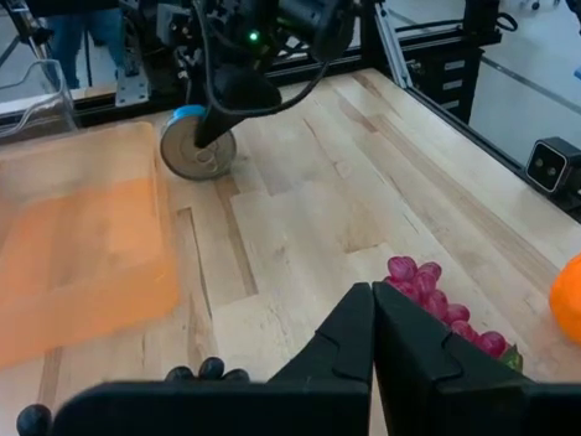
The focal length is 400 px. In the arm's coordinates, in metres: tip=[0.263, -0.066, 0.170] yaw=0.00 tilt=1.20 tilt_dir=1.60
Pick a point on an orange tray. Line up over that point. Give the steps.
Orange tray: at (55, 252)
Going straight down, the gripper lands: below the picture
Offset right in the picture ≈ -0.314 m
Offset up in the picture ≈ 0.221 m
Picture right, in the arm's axes = (cos(yaw), sin(yaw)) = (cos(0.00), sin(0.00)) = (1.000, 0.000)
Picture up, in the arm's axes = (-sin(yaw), cos(yaw)) = (0.000, 1.000)
Move = offset right × picture right + offset up × picture up = -0.314 × (1.000, 0.000) + 0.221 × (0.000, 1.000) = (-0.314, 0.221) m
Goal = tip + move = (0.263, -0.066) + (-0.314, 0.221) = (-0.051, 0.155) m
Length of the move = √((-0.314)² + 0.221²) = 0.384 m
Lined up before the move (within 0.02 m)? 0.384 ≥ 0.02, so no
